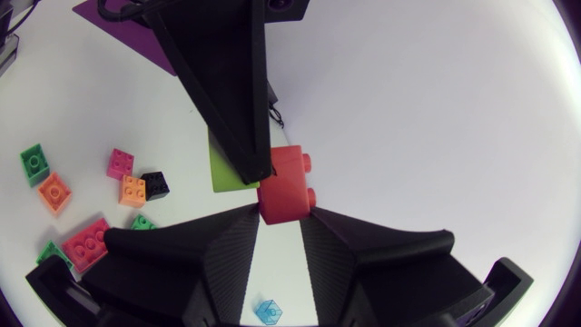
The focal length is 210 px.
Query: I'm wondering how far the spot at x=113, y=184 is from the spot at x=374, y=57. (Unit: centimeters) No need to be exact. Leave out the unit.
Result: 95
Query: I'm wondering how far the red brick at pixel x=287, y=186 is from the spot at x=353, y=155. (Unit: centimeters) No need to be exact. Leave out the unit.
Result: 65
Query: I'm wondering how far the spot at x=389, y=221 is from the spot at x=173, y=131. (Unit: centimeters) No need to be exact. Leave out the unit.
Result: 62
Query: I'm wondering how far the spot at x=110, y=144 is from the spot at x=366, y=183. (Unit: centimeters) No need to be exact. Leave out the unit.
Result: 68
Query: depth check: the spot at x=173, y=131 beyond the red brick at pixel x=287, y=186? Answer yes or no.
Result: Yes
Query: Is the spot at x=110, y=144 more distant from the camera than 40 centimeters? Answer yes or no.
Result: No
